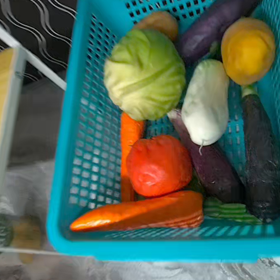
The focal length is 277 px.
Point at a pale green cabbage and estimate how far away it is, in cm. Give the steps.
Location: (145, 74)
Edges: (116, 105), (174, 47)
Apparent size = sqrt((174 - 116)^2 + (105 - 47)^2) = 82 px
Physical size: about 9.2 cm
Distance from the camera = focal length * physical size / apparent size = 277 * 9.2 / 82 = 31.1 cm
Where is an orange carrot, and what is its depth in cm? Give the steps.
Location: (141, 212)
Edges: (87, 212), (203, 208)
Apparent size = sqrt((203 - 87)^2 + (212 - 208)^2) = 116 px
Physical size: about 11.9 cm
Distance from the camera = focal length * physical size / apparent size = 277 * 11.9 / 116 = 28.4 cm
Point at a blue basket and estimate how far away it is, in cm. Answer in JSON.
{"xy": [196, 251], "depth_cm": 21.6}
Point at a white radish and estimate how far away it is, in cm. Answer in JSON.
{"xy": [205, 103], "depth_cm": 28.7}
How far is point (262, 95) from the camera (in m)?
0.326
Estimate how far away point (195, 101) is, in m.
0.292
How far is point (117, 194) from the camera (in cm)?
36.1
